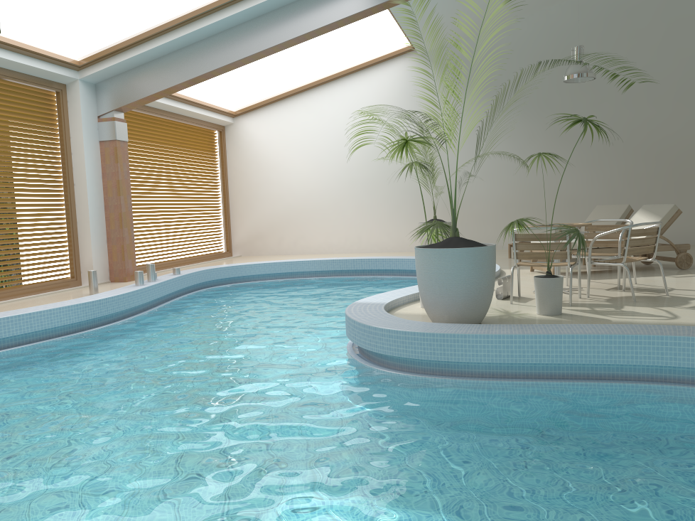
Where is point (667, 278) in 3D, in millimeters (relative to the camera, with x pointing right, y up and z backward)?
(3796, -211, -7488)

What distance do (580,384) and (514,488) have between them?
1.71 meters

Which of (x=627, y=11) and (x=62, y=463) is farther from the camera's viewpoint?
(x=627, y=11)

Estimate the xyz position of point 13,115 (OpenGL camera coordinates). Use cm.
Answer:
(-463, 201, -871)

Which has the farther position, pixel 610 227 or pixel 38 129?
pixel 38 129

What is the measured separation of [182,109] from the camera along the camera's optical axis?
481 inches

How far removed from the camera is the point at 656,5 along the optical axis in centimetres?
1204

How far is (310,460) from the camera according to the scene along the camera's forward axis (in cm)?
313

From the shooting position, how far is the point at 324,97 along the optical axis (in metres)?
13.8

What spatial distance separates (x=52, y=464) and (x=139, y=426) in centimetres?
60

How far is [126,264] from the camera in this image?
386 inches

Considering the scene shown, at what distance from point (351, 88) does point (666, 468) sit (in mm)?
11841

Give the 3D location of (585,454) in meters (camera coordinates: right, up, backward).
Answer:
(1.16, -0.94, -3.07)

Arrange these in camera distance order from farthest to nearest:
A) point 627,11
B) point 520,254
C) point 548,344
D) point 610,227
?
point 627,11, point 610,227, point 520,254, point 548,344

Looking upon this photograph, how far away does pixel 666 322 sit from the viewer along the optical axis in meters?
4.89

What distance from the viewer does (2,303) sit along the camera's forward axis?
25.5 feet

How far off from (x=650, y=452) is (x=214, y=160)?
12699mm

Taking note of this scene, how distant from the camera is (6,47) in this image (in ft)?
25.9

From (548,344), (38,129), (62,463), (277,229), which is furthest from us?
(277,229)

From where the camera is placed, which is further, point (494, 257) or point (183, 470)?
point (494, 257)

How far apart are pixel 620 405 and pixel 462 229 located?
971 centimetres

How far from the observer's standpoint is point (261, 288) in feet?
34.2

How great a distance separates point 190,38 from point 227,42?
0.52m
